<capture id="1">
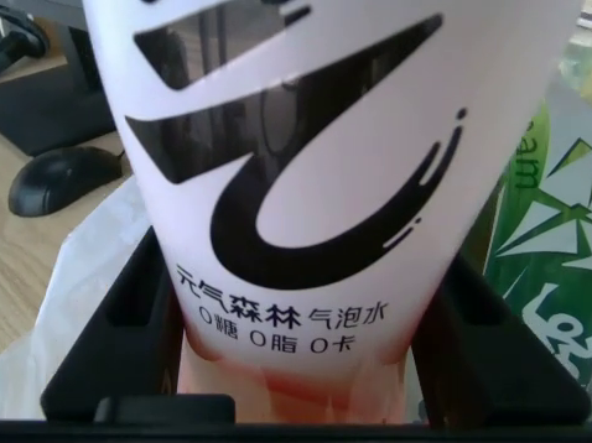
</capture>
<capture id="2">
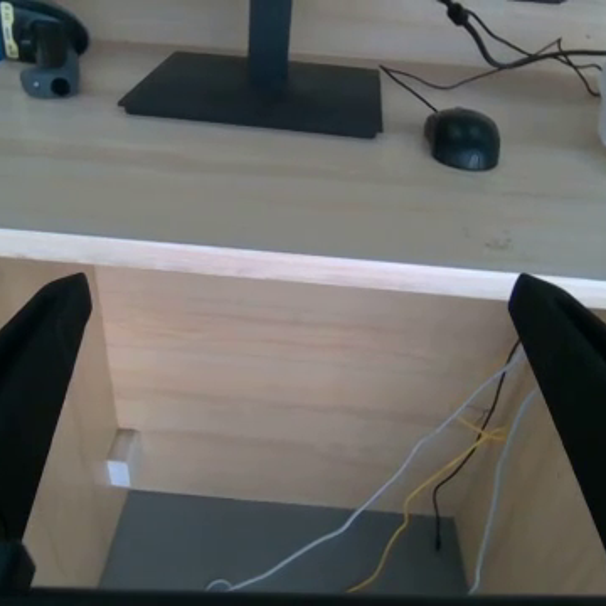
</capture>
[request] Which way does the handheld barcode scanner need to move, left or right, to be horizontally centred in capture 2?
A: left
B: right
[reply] B
